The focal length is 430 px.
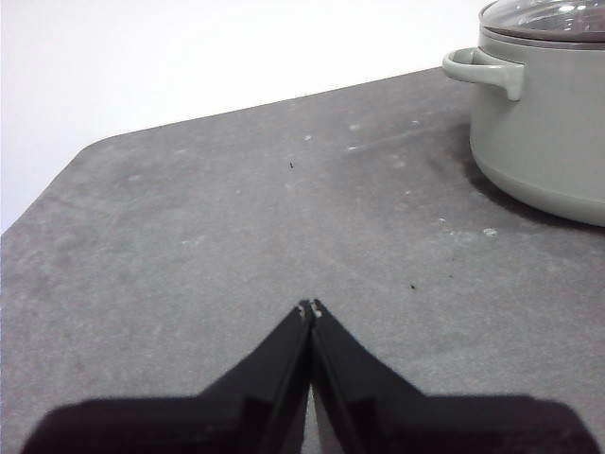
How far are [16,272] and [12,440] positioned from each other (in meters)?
0.213

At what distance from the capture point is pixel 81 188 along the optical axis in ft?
1.908

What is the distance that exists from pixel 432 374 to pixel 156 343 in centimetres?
18.8

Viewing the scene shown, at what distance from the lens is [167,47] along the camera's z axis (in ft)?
2.287

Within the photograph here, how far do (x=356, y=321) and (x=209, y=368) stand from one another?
0.331 ft

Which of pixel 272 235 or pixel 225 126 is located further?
pixel 225 126

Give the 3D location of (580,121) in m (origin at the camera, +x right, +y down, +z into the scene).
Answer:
(0.171, -0.067, 0.272)

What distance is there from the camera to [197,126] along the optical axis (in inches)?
28.42

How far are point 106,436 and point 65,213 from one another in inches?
21.34

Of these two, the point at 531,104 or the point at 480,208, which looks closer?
the point at 531,104

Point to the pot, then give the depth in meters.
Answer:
(547,123), 0.290 meters

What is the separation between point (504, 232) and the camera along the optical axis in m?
0.336

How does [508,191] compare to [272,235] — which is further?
[272,235]

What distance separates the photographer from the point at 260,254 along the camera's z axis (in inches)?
14.71

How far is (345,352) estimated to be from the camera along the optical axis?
0.096m

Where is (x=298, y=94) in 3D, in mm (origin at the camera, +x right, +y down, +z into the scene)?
(-20, -238, 766)

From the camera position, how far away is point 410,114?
0.586m

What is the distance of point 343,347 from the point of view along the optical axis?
0.098 meters
